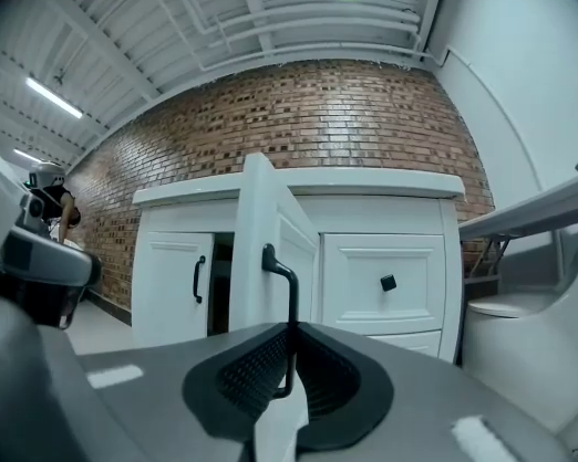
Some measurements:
### I'd like the distance from the camera to point column 175, row 300. [centimeters] Just the number.
40.7

### What's the length of the vector from point column 227, row 177 to point column 236, row 104? [centimeters] Just the number.
124.6

### I need the depth offset of point column 353, row 137 relative to point column 227, row 177, please. [centimeters] Just the number.
51.8

### From where this photo was taken, how far away is point column 343, row 166? [centimeters] Just the number.
89.2

### the depth at point column 188, row 219? [centimeters] Just the number.
45.3

### What's the range from the camera to point column 236, row 104? [centimeters] Just the number.
119.3

### how far away is point column 188, row 219 from point column 353, row 137
[centimeters] Just the number.
99.1

### Depth estimate for point column 352, row 94, please. [centimeters] Just the number.
101.0

